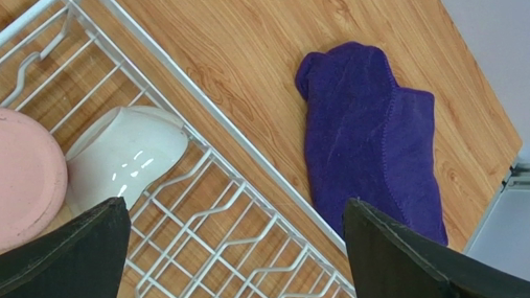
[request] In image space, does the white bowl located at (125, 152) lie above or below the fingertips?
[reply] The white bowl located at (125, 152) appears above the fingertips in the image.
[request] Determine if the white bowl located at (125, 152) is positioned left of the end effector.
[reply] yes
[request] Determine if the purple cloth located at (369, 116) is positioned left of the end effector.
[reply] no
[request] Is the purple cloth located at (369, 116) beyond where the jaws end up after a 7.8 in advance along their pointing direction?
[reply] yes
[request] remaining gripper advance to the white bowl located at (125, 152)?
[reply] The remaining forward travel before the fingers are even with the white bowl located at (125, 152) is 8.9 cm.
